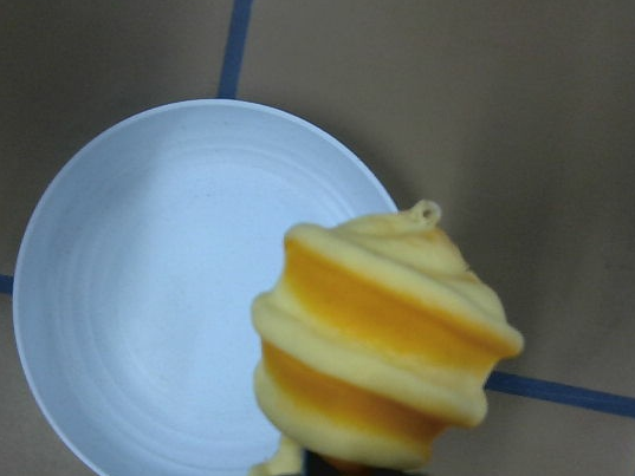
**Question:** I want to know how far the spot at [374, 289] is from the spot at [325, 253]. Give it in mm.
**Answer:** 15 millimetres

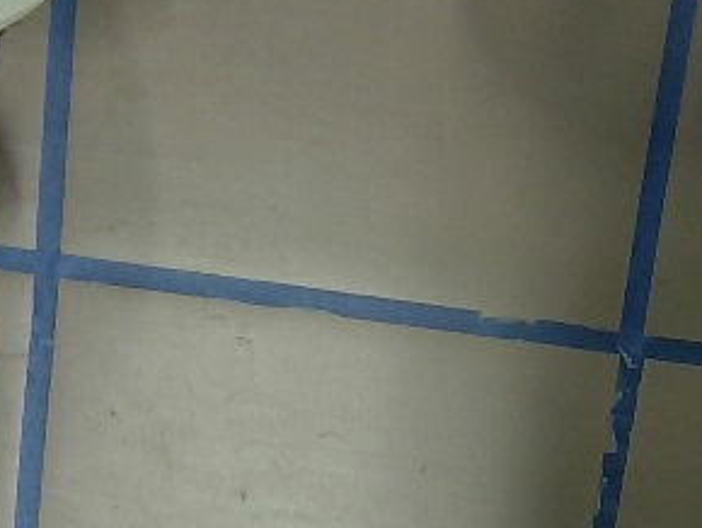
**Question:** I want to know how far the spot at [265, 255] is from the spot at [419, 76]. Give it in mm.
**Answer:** 95 millimetres

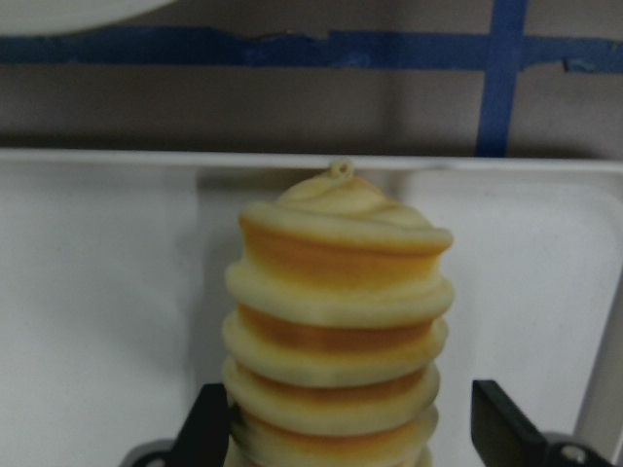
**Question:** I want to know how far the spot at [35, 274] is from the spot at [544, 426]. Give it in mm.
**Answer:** 193 millimetres

